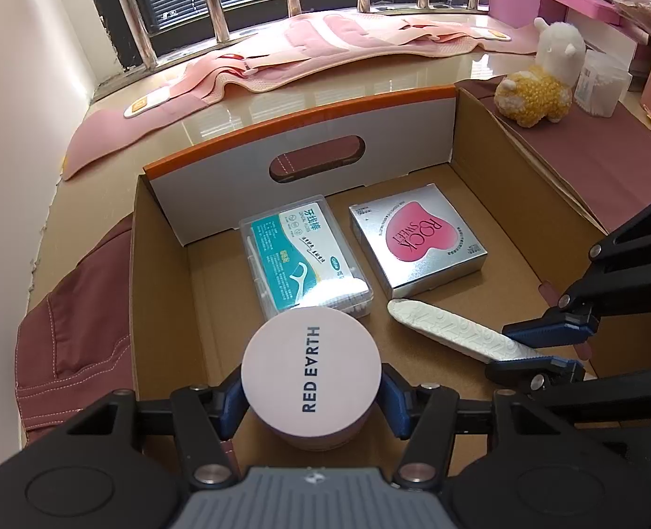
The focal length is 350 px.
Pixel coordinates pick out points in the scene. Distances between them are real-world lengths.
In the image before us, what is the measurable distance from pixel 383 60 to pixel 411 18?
0.599 ft

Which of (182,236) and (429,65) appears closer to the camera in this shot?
(182,236)

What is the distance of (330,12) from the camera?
1.646 feet

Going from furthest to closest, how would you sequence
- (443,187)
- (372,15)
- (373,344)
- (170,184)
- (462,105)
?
1. (372,15)
2. (443,187)
3. (462,105)
4. (170,184)
5. (373,344)

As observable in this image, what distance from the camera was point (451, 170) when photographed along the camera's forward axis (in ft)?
0.871

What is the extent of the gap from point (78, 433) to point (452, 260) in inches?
7.65

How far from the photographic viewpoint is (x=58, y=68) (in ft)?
1.197

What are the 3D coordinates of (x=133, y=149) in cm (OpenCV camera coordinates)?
(-21.9, -13.6, 34.7)

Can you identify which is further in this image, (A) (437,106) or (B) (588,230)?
(A) (437,106)

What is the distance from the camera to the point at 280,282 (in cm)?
18.6

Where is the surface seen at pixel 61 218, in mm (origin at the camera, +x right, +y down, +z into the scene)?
(-284, -55, 300)

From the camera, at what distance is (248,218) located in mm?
216

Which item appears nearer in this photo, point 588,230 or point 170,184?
point 588,230

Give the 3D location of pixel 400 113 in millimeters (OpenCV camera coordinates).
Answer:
(51, -104, 222)

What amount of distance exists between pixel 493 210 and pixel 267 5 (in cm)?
59.8

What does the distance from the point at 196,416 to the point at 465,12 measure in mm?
822

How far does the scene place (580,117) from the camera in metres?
0.318

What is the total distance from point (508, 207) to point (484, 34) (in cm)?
46.0

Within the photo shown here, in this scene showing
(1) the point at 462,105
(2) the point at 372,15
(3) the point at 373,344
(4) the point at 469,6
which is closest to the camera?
(3) the point at 373,344

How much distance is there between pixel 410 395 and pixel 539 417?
0.046 meters

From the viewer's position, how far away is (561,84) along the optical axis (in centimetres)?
26.7

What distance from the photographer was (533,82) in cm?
26.6

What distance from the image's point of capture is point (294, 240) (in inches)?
7.92
